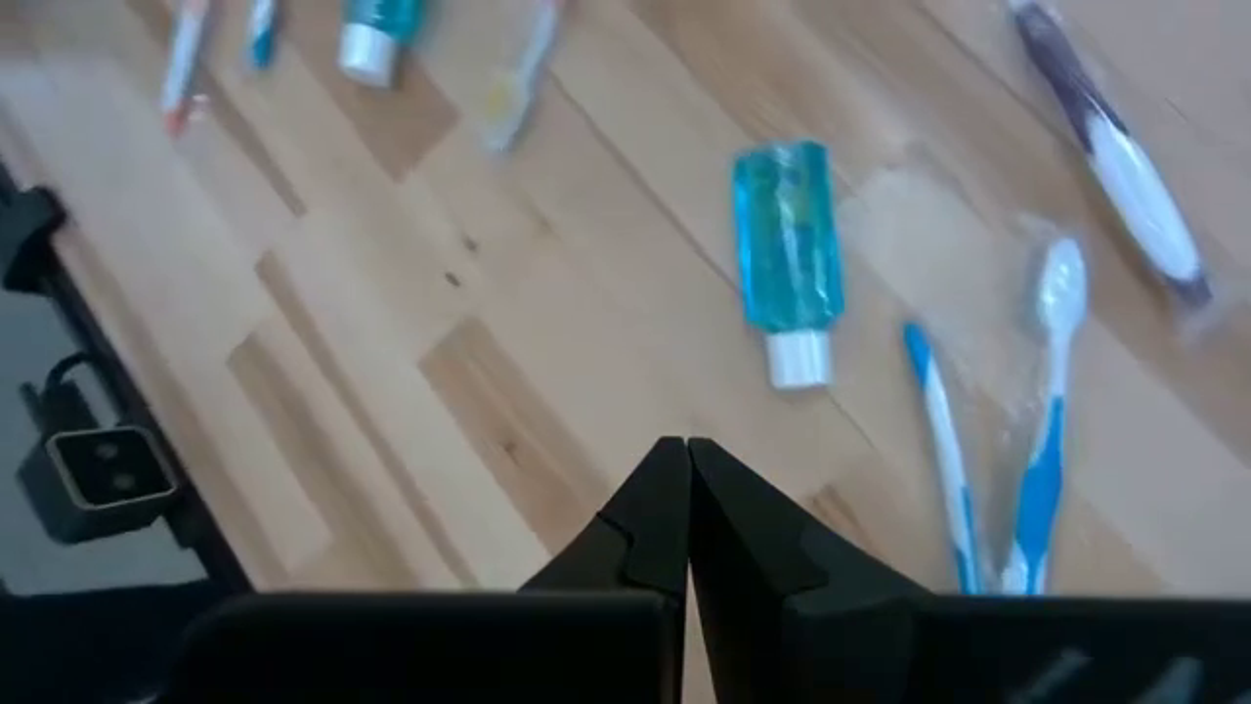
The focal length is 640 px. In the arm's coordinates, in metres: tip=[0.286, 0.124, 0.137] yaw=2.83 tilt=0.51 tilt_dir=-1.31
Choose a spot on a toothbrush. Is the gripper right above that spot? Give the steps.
Toothbrush: at (1062, 286)
Spot straight below the gripper: (762, 424)
Offset right in the image ≈ 0.102 m
Offset up in the image ≈ 0.049 m
Image right, in the arm's axes = (cos(yaw), sin(yaw)) = (cos(2.83), sin(2.83)) = (-0.952, 0.307)
Image up, in the arm's axes = (-sin(yaw), cos(yaw)) = (-0.307, -0.952)
Move = offset right × image right + offset up × image up = 0.102 × (-0.952, 0.307) + 0.049 × (-0.307, -0.952) = (-0.112, -0.015) m
New position = tip + move = (0.286, 0.124) + (-0.112, -0.015) = (0.174, 0.109) m
Distance to move = √((-0.112)² + (-0.015)²) = 0.113 m
Lined up (within 0.02 m)? 0.113 ≥ 0.02, so no
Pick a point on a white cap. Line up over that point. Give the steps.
White cap: at (802, 358)
Spot straight below the gripper: (762, 424)
Offset right in the image ≈ 0.016 m
Offset up in the image ≈ 0.025 m
Image right, in the arm's axes = (cos(yaw), sin(yaw)) = (cos(2.83), sin(2.83)) = (-0.952, 0.307)
Image up, in the arm's axes = (-sin(yaw), cos(yaw)) = (-0.307, -0.952)
Move = offset right × image right + offset up × image up = 0.016 × (-0.952, 0.307) + 0.025 × (-0.307, -0.952) = (-0.023, -0.019) m
New position = tip + move = (0.286, 0.124) + (-0.023, -0.019) = (0.263, 0.105) m
Distance to move = √((-0.023)² + (-0.019)²) = 0.030 m
Lined up before the move (within 0.02 m)? 0.030 ≥ 0.02, so no
